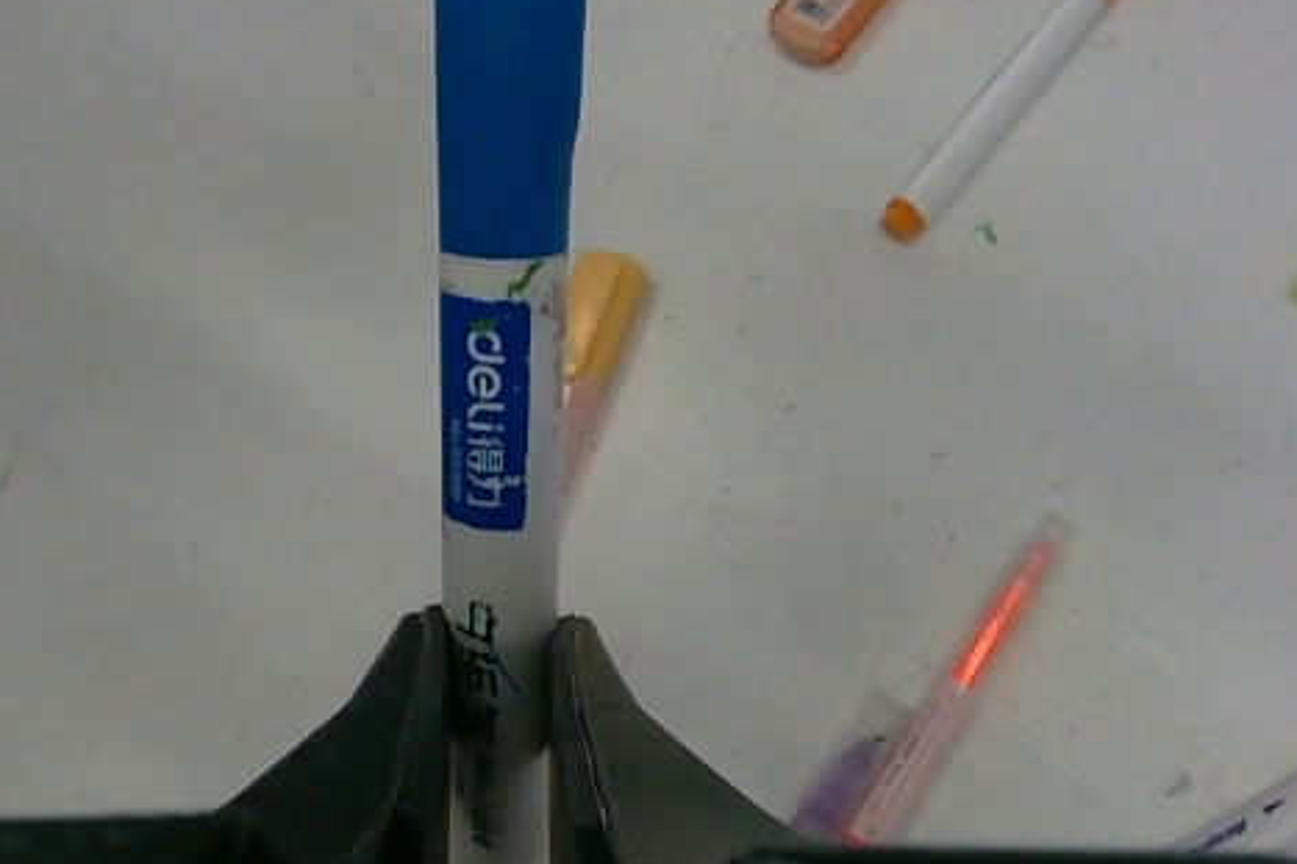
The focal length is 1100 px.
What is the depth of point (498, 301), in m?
0.117
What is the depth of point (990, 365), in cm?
30.8
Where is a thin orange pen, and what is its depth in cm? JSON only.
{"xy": [884, 815], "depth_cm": 28.5}
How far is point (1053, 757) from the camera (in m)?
0.277
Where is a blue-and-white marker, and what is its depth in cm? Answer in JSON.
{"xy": [506, 6], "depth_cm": 10.5}
